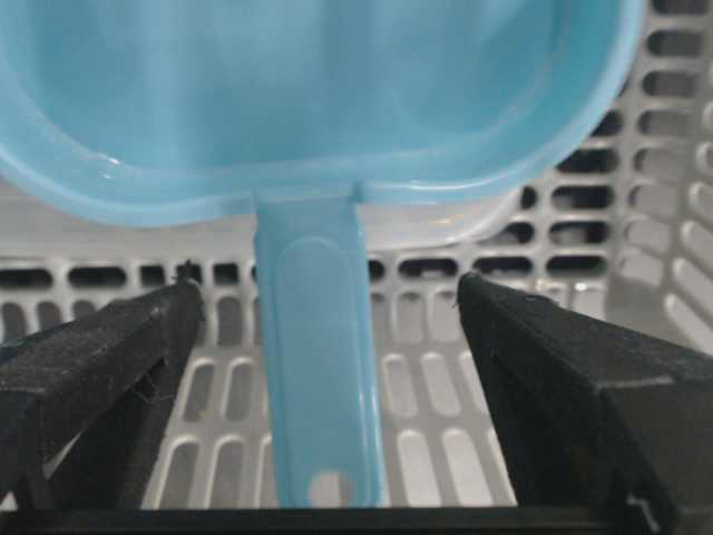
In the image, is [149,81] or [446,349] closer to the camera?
[149,81]

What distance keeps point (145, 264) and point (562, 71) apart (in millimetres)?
168

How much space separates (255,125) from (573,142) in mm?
73

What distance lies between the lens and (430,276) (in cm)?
26.9

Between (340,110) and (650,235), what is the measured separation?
0.141 meters

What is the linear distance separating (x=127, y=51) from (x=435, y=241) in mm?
89

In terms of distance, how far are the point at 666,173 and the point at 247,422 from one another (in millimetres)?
179

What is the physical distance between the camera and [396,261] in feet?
0.869

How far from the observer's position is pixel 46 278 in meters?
0.268

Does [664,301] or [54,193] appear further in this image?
[664,301]

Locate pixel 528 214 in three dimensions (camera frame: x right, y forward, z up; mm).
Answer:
(67, 257, 18)

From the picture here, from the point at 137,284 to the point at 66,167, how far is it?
0.117 m

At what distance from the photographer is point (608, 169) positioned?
0.837 ft

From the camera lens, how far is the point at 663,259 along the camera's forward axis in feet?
0.818

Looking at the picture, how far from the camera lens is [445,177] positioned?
0.508ft

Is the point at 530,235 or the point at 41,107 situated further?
the point at 530,235

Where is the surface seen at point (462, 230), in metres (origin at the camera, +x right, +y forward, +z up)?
(0.031, 0.186, 0.009)

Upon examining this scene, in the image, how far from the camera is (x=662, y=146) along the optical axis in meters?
0.247

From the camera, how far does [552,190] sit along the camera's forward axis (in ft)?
0.838

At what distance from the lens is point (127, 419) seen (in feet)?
0.455

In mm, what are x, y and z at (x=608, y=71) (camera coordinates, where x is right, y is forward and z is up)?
(55, 147, 40)
